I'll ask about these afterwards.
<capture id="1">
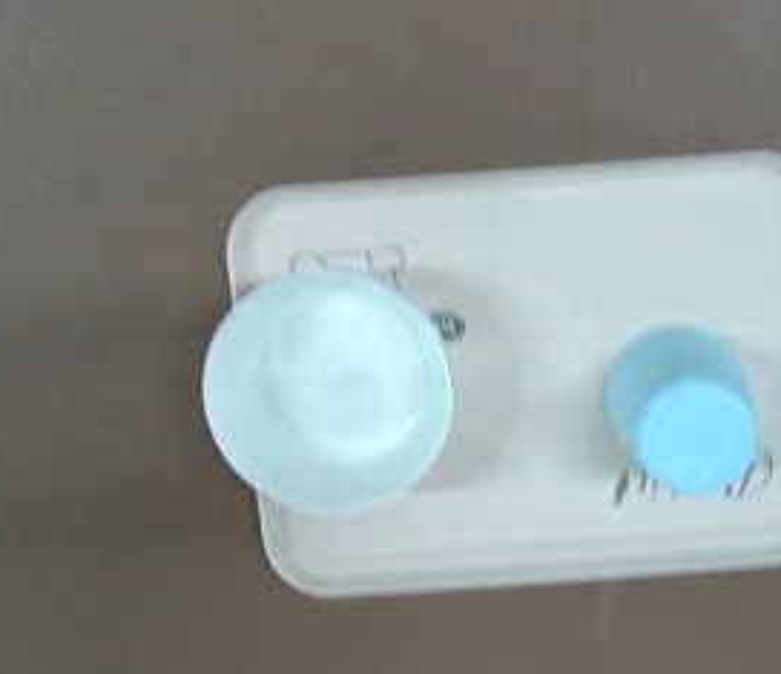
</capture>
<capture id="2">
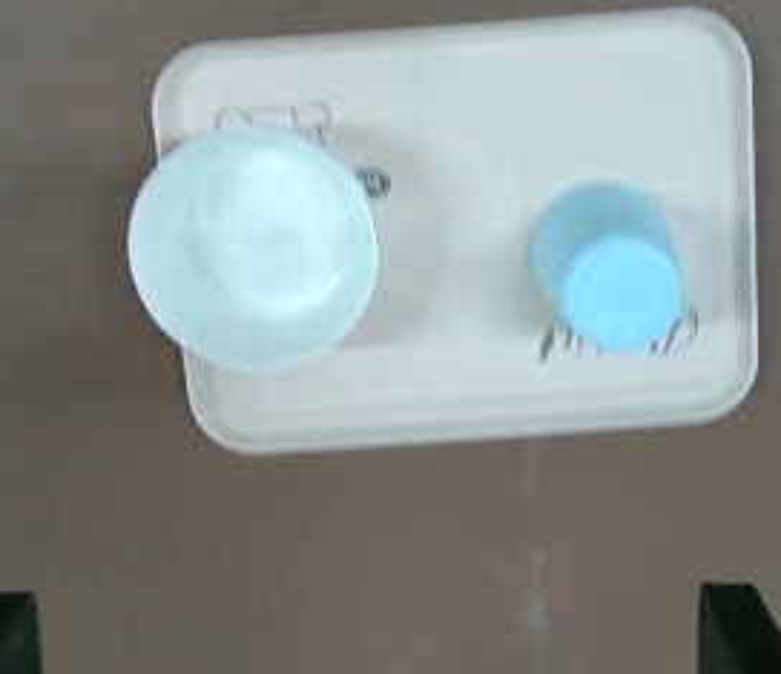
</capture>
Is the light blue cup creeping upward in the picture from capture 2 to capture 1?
No.
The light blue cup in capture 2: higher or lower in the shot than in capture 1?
Higher.
